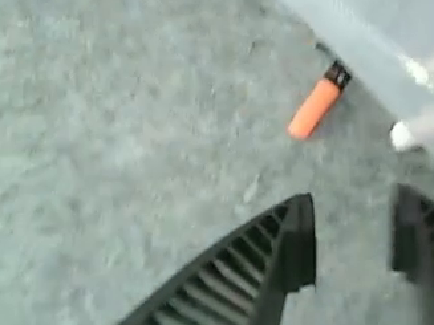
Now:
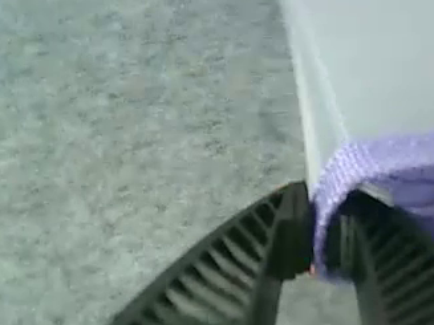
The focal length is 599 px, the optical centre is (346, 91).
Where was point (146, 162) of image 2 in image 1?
[134, 50]
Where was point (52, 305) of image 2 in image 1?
[66, 191]
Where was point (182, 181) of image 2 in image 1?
[172, 65]
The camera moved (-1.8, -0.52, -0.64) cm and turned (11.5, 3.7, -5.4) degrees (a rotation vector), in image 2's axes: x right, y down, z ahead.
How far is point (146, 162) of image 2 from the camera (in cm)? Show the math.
Same point in image 1: (134, 50)
Lens distortion: small
Without the rotation = (134, 50) rotated by (-11.5, -3.7, 5.4) degrees = (88, 149)
Disparity in x = 88 − 146 = -58 px
Pixels from centre = 88 − 346 = -258 px
Depth = (focal length × move right − pixels from centre × move ahead) ÷ disparity = (599 × (-1.8) − (-258) × (-0.64)) ÷ (-58) = (-1078.2 − 165.12) ÷ (-58) = -1243.32 ÷ (-58) = 21.4 cm
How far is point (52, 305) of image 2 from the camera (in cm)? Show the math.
Same point in image 1: (66, 191)
Lens distortion: small
Without the rotation = (66, 191) rotated by (-11.5, -3.7, 5.4) degrees = (-14, 294)
Disparity in x = -14 − 52 = -66 px
Pixels from centre = -14 − 346 = -360 px
Depth = (focal length × move right − pixels from centre × move ahead) ÷ disparity = (599 × (-1.8) − (-360) × (-0.64)) ÷ (-66) = (-1078.2 − 230.4) ÷ (-66) = -1308.6 ÷ (-66) = 19.8 cm
